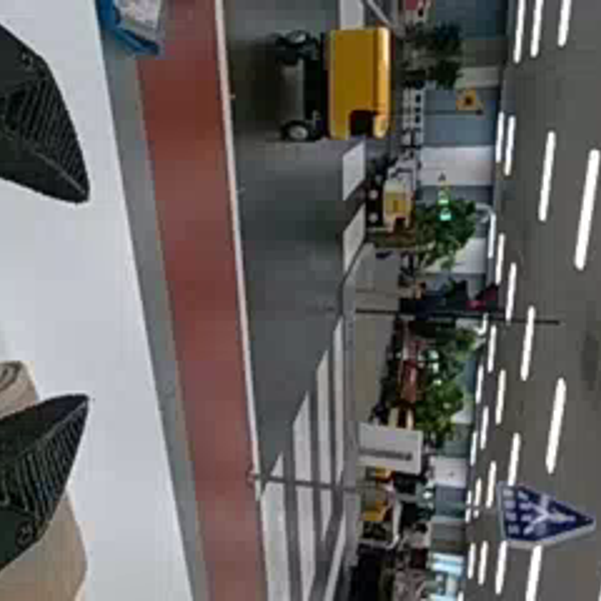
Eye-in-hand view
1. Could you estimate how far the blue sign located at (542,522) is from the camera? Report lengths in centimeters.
301.0
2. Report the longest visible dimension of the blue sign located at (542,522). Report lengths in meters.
0.547
